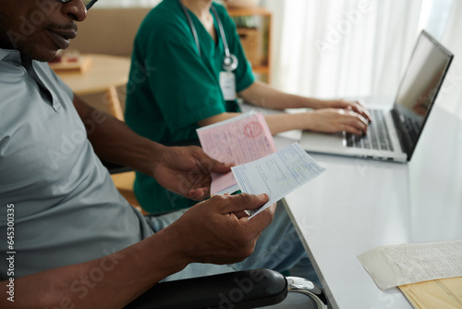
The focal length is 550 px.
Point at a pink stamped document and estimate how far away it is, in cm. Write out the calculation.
Location: (236, 145)
Opposite edges: (211, 194), (261, 114)
Size in pixels = √((261 - 211)² + (194 - 114)²) = 94 px
True size ≈ 20.0 cm
Depth = focal length × true size / size in pixels = 550 × 20.0 / 94 = 117.0 cm
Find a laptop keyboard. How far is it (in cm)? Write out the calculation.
Location: (372, 134)
Opposite edges: (346, 146), (386, 125)
Size in pixels = √((386 - 346)² + (146 - 125)²) = 45 px
True size ≈ 10.3 cm
Depth = focal length × true size / size in pixels = 550 × 10.3 / 45 = 125.9 cm
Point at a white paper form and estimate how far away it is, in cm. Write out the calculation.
Location: (277, 174)
Opposite edges: (239, 185), (315, 162)
Size in pixels = √((315 - 239)² + (185 - 162)²) = 79 px
True size ≈ 14.1 cm
Depth = focal length × true size / size in pixels = 550 × 14.1 / 79 = 98.2 cm
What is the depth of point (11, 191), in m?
0.907
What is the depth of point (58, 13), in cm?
96.6
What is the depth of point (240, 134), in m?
1.159
